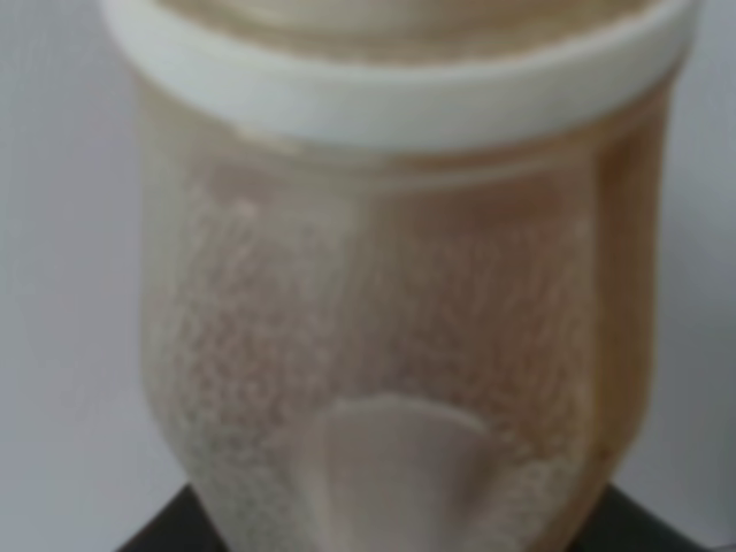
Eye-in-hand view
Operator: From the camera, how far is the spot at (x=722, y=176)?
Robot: Estimated at 0.186 m.
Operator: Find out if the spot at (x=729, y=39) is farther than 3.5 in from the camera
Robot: yes
